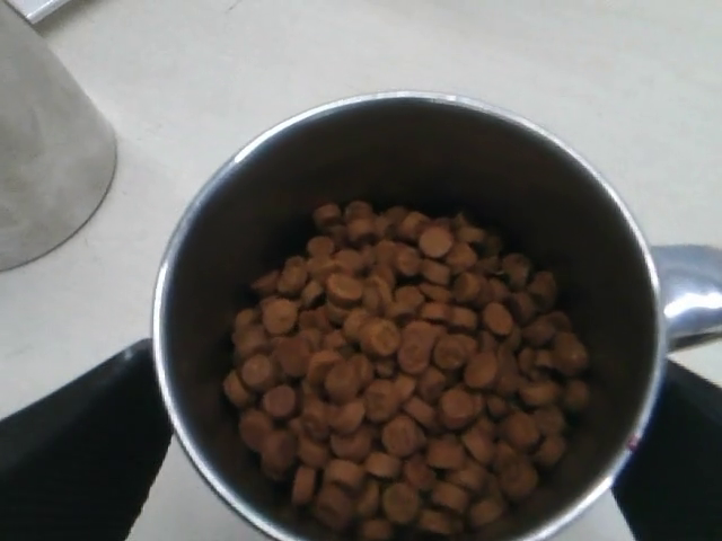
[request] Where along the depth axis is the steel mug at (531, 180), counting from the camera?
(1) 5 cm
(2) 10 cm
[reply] (2)
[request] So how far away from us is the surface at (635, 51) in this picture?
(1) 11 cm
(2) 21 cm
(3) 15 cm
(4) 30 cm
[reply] (2)
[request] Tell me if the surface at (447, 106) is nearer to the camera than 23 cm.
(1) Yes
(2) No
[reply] (1)
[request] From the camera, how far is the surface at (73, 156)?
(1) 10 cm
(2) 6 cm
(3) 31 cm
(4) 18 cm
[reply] (4)
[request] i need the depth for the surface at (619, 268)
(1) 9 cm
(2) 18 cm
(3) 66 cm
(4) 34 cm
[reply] (1)
